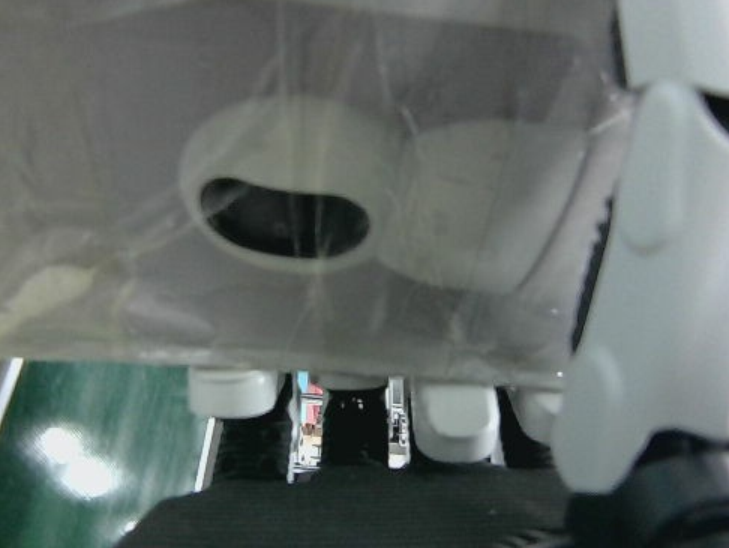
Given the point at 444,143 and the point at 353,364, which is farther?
the point at 353,364

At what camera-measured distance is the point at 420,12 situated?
12.4 cm

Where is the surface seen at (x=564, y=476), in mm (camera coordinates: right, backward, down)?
(33, -117, 34)

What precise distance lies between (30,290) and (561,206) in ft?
0.427

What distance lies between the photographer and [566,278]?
176mm

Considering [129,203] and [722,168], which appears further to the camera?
[129,203]

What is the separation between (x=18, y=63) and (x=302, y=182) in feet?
0.194

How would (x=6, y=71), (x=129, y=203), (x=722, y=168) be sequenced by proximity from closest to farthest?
(x=722, y=168)
(x=6, y=71)
(x=129, y=203)

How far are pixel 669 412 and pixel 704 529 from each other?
0.017m

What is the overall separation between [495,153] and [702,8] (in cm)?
5.1

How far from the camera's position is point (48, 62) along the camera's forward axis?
130mm

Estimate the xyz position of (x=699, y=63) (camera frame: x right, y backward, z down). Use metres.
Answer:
(0.049, -0.102, -0.031)

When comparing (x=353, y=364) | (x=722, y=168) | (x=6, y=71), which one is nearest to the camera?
(x=722, y=168)

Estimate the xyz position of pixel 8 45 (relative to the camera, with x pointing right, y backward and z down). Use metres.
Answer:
(-0.066, -0.128, -0.042)

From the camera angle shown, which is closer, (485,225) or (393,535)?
(393,535)

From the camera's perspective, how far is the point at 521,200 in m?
0.155

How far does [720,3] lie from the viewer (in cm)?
10.2

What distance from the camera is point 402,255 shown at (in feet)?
0.551

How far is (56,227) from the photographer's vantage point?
16.0cm

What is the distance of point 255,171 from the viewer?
147 mm

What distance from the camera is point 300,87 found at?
0.135 m

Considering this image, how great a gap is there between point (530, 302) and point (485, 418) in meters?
0.037
